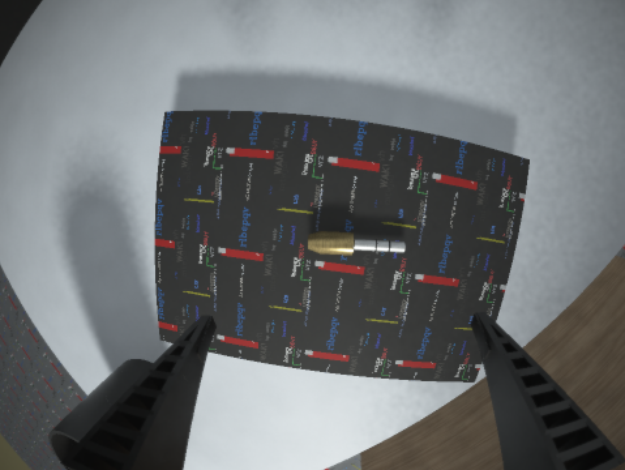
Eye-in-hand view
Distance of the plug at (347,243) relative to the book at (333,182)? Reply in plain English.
Straight line: 3.6 cm.
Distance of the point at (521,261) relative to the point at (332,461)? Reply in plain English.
Straight line: 24.2 cm.
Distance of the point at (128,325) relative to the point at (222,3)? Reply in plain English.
Straight line: 27.1 cm.
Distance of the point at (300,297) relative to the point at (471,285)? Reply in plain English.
Straight line: 10.9 cm.
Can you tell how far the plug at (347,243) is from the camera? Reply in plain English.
Its depth is about 16.5 cm.
